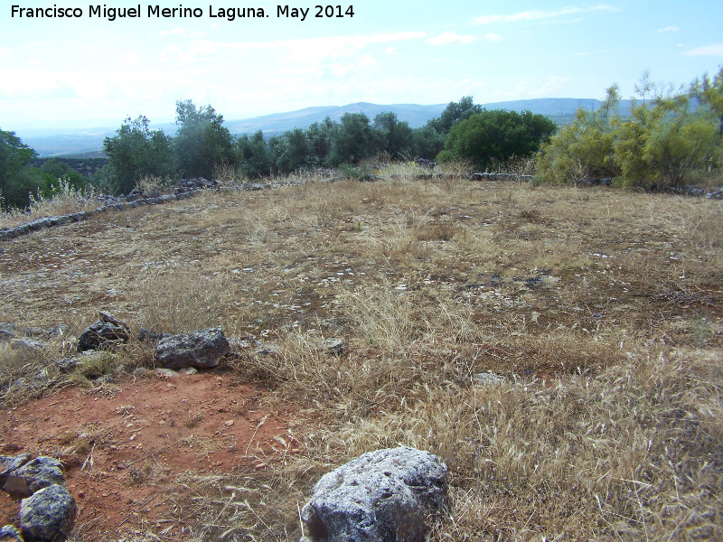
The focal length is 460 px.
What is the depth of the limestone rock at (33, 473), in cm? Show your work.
Opposite edges: (2, 487), (63, 466)
Real size ≈ 30.6 cm
Size in pixels = sqrt((63 - 2)^2 + (487 - 466)^2) = 65 px
Distance = focal length * real size / size in pixels = 460 * 30.6 / 65 = 216.6 cm
